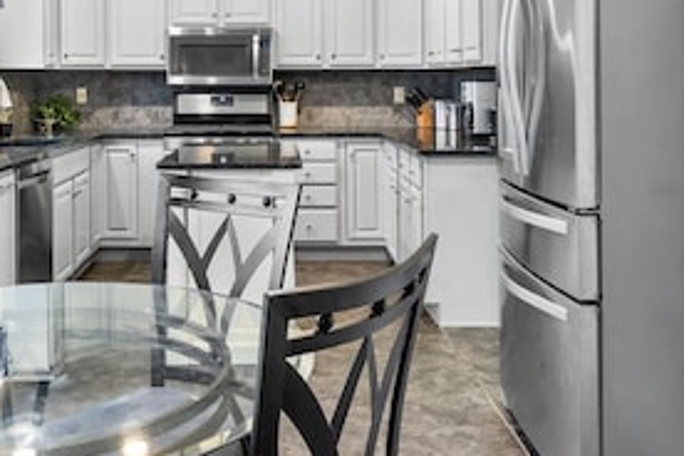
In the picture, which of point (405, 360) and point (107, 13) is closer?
point (405, 360)

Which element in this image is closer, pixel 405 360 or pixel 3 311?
pixel 405 360

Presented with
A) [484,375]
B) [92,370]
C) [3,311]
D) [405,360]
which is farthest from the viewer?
[484,375]

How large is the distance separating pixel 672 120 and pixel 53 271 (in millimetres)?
3580

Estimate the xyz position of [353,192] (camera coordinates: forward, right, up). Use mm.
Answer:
(7182, 65, 265)

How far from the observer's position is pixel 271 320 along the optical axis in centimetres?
114

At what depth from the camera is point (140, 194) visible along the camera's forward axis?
22.9 feet

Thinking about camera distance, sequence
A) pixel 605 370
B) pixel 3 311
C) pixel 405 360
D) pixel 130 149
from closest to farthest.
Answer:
pixel 405 360 < pixel 3 311 < pixel 605 370 < pixel 130 149

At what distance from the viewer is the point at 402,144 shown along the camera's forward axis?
6.02 metres

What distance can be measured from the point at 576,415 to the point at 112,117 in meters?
5.42

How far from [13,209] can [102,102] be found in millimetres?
3300

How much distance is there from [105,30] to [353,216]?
233 centimetres

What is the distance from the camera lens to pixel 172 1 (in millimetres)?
7141

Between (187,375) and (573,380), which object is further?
(573,380)

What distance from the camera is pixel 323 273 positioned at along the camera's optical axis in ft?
22.3

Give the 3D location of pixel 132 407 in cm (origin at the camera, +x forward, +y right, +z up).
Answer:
(152, -34, -29)

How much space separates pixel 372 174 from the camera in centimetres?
719

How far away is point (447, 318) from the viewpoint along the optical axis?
5.22 metres

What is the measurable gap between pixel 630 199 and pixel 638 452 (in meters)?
0.72

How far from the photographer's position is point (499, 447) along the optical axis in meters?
3.49

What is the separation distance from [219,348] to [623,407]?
4.75 ft

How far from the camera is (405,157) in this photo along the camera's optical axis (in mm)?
5931

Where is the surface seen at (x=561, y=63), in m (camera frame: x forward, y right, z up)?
(2.94, 0.62, 0.48)
